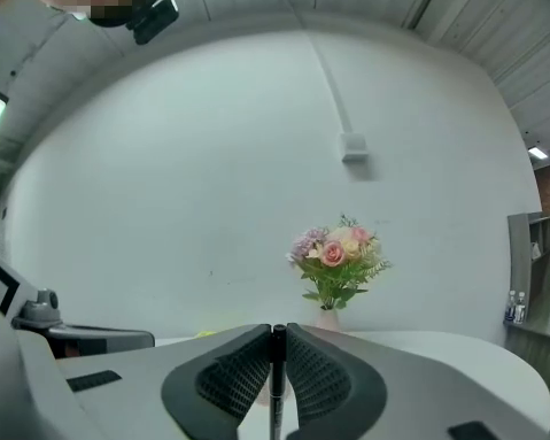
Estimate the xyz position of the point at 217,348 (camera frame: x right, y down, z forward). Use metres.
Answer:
(-0.029, 0.062, 0.069)

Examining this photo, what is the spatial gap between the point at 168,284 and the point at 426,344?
0.82 meters

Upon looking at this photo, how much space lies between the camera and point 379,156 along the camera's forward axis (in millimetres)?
600

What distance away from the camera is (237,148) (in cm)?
61.8

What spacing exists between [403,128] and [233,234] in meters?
0.84

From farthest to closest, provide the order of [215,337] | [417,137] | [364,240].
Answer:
[417,137]
[364,240]
[215,337]

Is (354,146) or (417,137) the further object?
(417,137)

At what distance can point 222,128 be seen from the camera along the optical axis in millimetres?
636

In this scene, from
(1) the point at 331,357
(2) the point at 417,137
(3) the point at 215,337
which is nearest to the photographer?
(1) the point at 331,357

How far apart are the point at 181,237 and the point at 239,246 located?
21.4 centimetres

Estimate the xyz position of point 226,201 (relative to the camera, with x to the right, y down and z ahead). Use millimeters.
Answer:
(-165, -64, 586)

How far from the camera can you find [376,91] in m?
0.66

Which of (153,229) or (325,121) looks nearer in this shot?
(153,229)

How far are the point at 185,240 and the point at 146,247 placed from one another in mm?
177

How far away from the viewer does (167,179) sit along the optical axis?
1.997 ft

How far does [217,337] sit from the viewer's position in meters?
0.09

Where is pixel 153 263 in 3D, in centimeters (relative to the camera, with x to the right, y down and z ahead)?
(-45.5, 15.4, 55.9)

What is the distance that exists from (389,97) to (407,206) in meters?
0.55

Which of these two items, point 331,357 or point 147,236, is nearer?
point 331,357

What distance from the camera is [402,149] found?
605mm

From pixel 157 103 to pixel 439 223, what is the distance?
4.476 feet

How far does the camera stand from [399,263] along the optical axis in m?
0.53

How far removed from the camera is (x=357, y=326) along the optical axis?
495 mm
